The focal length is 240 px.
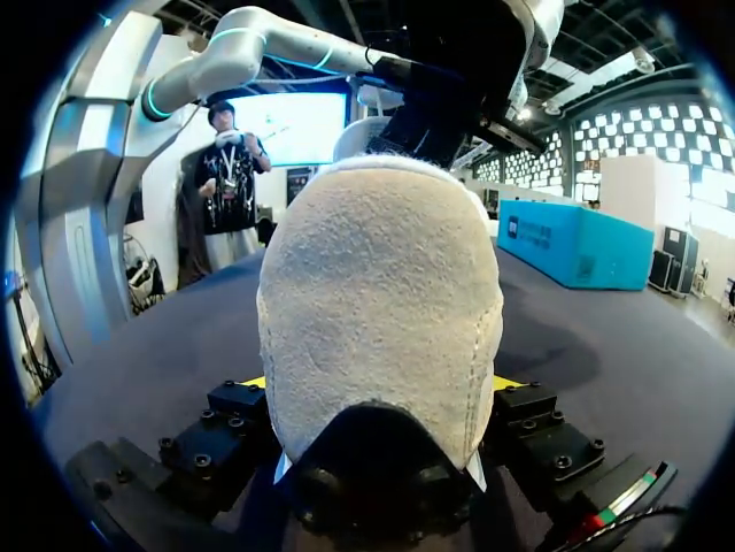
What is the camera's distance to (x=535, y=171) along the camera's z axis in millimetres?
5257

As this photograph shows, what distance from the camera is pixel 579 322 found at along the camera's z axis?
21.9cm

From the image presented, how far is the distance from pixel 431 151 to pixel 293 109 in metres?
2.017

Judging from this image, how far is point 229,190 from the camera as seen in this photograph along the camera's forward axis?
119.7 cm

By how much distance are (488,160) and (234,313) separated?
7.599m

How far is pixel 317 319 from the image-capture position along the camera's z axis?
5.7 cm

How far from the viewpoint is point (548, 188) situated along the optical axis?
5.061 metres

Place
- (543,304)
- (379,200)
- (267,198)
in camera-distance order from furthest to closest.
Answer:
(267,198) → (543,304) → (379,200)

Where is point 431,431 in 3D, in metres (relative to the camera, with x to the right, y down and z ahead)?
(0.012, 0.038, 0.053)

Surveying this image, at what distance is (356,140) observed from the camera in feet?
0.449

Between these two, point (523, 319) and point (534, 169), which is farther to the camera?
point (534, 169)

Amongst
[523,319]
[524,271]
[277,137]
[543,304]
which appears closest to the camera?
[523,319]

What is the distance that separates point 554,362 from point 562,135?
24.598 ft

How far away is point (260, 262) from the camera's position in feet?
1.450

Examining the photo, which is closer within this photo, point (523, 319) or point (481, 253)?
point (481, 253)

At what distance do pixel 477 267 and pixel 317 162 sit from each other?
1978 mm

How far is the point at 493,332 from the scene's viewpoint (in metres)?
0.062

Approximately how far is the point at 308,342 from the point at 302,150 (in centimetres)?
199.5

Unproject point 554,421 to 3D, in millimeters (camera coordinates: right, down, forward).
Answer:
(58, 47, 57)

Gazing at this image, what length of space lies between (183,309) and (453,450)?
329 mm

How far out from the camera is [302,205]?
6.1 centimetres

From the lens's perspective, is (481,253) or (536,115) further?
(536,115)

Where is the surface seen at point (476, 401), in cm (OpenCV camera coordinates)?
(2.6, 3.3, 5.8)
